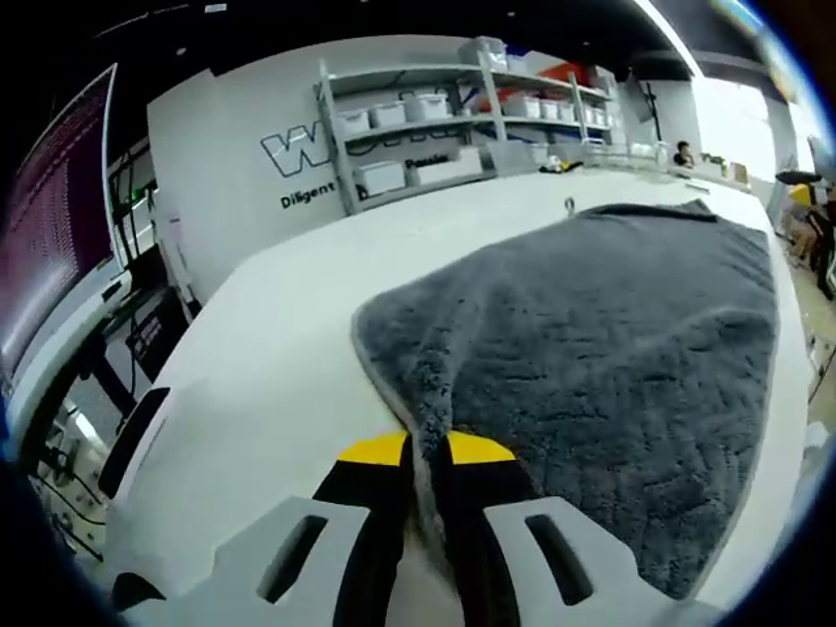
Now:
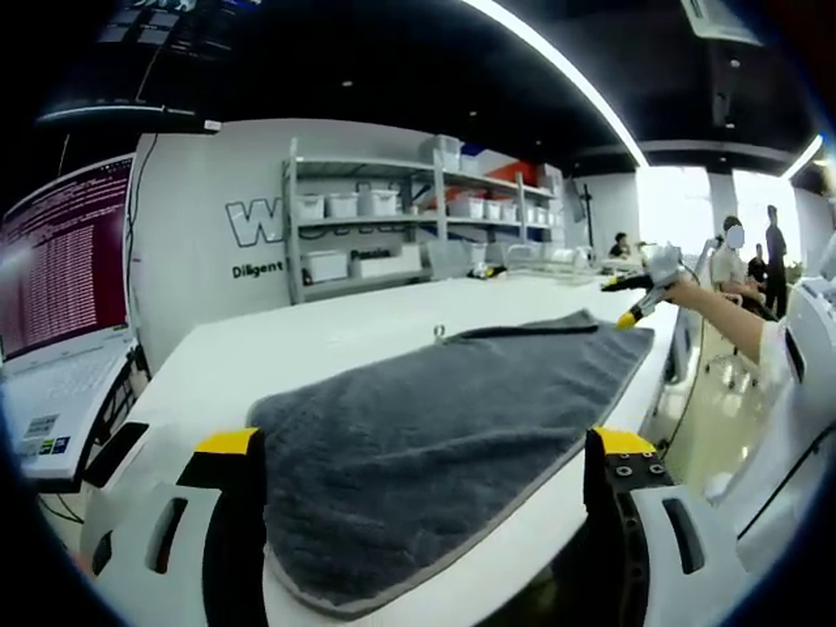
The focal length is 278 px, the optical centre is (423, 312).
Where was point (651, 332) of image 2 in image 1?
[762, 233]
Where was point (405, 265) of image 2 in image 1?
[465, 169]
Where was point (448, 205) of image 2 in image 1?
[502, 105]
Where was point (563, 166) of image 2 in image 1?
[615, 69]
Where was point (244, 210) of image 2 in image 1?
[282, 141]
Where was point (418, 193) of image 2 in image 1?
[467, 97]
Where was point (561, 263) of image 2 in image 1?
[640, 157]
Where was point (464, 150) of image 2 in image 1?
[509, 51]
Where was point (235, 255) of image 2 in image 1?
[281, 186]
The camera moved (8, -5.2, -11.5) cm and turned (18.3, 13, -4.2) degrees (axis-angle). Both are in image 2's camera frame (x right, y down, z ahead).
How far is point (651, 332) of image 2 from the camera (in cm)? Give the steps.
Same point in image 1: (762, 233)
Lens distortion: too large to triangulate
Depth by eye ≈ 44.5 cm
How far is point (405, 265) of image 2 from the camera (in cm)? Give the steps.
Same point in image 1: (465, 169)
Lens distortion: too large to triangulate
Depth by eye ≈ 283.9 cm
